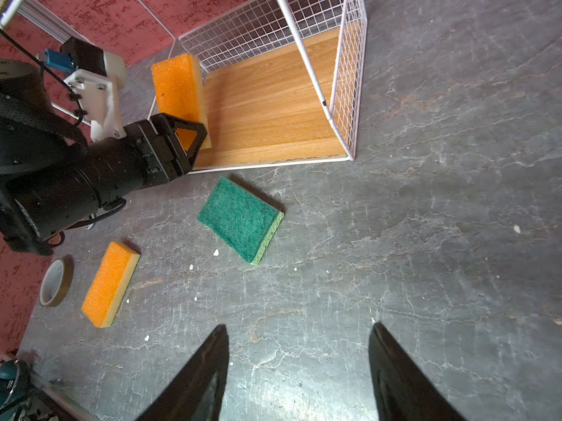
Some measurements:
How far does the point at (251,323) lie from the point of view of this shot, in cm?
28.3 cm

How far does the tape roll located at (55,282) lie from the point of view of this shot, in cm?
54.0 cm

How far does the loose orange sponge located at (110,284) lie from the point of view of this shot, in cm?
41.1 cm

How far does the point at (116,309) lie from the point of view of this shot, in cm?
41.3 cm

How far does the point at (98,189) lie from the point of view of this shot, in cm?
23.2 cm

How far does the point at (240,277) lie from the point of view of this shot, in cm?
30.9 cm

